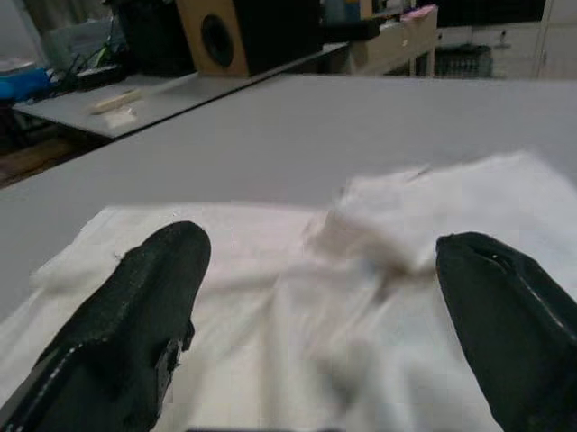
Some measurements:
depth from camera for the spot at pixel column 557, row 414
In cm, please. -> Around 6.1 cm.
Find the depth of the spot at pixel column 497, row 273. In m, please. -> Around 0.075 m.
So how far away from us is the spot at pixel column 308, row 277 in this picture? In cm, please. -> Around 22.0 cm.
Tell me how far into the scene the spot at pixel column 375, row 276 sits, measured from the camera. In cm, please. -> Around 20.6 cm.
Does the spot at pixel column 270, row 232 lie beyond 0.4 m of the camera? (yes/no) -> No.
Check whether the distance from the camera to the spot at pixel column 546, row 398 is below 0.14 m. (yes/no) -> Yes.
